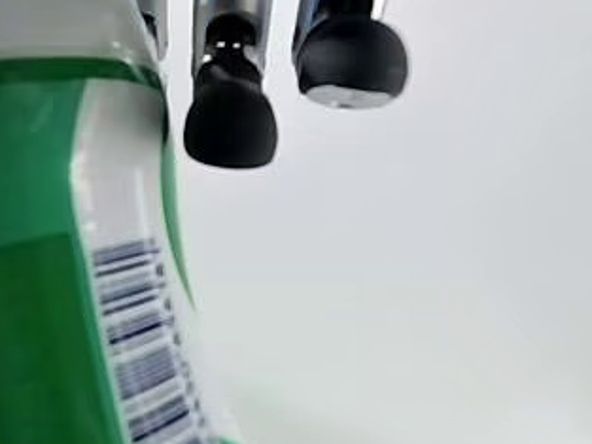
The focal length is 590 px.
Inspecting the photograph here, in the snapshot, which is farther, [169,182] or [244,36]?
[244,36]

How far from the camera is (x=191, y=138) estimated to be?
115 mm

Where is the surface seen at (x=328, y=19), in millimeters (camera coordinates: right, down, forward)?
(6, -39, 115)

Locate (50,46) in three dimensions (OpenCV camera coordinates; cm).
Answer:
(-3.3, -2.4, 7.4)

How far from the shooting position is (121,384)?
8.0 cm

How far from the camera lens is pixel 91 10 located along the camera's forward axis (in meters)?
0.080

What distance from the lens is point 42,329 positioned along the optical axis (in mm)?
75

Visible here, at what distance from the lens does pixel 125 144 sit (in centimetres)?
8.3

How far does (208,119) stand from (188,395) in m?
0.051

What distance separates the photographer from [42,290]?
75 millimetres

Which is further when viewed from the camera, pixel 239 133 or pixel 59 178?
pixel 239 133

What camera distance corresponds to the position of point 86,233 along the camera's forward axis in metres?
0.077

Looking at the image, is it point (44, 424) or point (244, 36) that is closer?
point (44, 424)

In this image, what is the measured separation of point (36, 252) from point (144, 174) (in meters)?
0.020

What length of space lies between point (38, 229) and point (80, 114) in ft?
0.054

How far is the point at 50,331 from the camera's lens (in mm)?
75

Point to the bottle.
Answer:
[36,341]
